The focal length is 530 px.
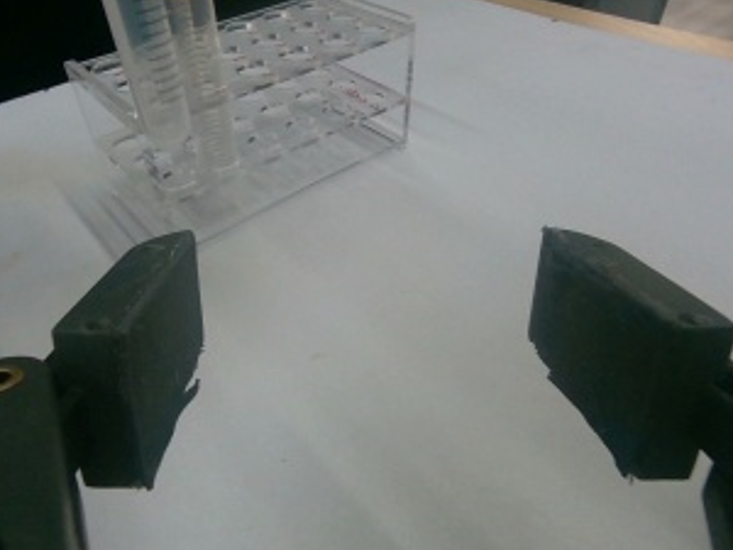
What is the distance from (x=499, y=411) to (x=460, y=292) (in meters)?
0.059

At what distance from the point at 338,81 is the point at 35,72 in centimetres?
65.8

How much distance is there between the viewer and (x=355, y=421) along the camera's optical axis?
0.187 meters

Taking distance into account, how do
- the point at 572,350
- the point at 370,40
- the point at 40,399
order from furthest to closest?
1. the point at 370,40
2. the point at 572,350
3. the point at 40,399

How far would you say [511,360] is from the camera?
20.7cm

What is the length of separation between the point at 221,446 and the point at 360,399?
5.1cm

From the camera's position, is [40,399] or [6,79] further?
[6,79]

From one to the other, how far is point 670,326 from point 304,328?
6.34 inches

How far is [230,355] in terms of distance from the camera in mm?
208

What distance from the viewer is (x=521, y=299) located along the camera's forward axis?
9.05 inches

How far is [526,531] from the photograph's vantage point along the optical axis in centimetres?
16.1

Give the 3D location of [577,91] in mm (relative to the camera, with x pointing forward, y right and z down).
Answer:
(368, 142, -124)

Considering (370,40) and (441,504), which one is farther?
(370,40)

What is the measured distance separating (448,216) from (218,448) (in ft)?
0.517

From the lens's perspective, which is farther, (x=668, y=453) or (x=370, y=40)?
(x=370, y=40)

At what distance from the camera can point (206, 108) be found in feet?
0.728

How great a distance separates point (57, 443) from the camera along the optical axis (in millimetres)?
55

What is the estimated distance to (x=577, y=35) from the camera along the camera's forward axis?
0.441 meters

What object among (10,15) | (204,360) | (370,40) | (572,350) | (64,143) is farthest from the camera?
(10,15)

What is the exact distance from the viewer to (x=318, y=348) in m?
0.211

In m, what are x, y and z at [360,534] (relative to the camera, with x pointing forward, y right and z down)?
(0.160, -0.002, 0.078)

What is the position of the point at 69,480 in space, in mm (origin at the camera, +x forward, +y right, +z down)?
(52, -30, 21)

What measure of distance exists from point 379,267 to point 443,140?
0.393 ft
